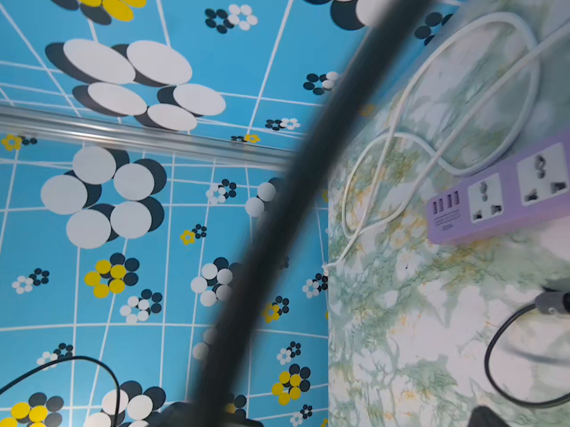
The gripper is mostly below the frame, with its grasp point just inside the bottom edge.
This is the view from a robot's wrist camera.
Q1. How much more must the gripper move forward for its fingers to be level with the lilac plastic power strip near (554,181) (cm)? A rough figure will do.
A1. around 15 cm

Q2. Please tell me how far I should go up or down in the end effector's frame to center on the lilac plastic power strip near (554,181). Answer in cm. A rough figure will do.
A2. up by 4 cm

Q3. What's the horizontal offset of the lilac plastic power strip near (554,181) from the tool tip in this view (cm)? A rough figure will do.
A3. right by 16 cm

